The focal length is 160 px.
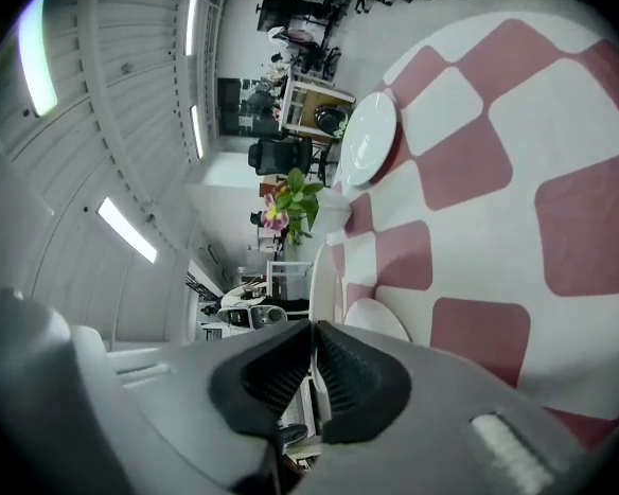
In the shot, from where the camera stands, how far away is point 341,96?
1.309 metres

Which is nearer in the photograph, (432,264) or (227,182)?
(432,264)

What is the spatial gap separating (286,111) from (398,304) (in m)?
2.006

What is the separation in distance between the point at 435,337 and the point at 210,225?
205.80 inches

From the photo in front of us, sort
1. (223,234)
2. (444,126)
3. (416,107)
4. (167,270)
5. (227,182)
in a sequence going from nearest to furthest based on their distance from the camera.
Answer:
(444,126) < (416,107) < (167,270) < (227,182) < (223,234)

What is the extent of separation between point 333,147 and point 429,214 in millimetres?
2209

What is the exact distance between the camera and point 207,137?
3.571m

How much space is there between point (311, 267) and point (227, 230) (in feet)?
10.535

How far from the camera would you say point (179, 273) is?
9.899 feet

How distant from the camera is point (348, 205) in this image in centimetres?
27.1

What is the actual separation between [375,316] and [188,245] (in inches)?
173.29

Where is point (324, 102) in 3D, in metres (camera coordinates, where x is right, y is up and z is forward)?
(0.154, 1.578, 1.377)

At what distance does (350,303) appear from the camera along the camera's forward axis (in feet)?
0.877

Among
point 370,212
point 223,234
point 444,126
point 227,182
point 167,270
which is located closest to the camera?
point 444,126

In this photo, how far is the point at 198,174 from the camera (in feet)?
10.861

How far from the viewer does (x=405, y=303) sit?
0.500 ft

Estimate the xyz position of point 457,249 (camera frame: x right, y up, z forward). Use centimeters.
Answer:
(11.8, -0.2, 10.0)

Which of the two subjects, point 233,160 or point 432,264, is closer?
point 432,264

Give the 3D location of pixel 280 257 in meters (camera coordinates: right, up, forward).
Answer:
(-0.897, -0.293, 4.892)

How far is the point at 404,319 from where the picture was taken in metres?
0.151

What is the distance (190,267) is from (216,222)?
148.0 cm

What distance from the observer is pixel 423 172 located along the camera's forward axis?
0.425 feet

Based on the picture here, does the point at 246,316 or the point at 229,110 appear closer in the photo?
the point at 246,316
